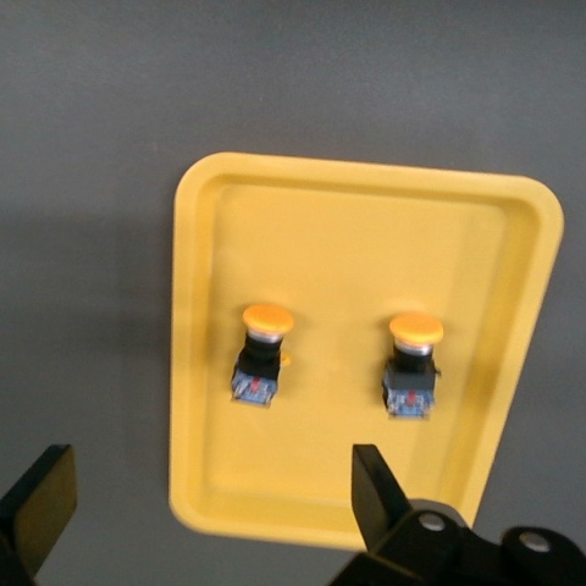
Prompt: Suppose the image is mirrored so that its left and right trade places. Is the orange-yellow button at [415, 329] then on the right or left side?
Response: left

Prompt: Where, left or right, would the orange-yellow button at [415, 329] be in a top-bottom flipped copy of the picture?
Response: right

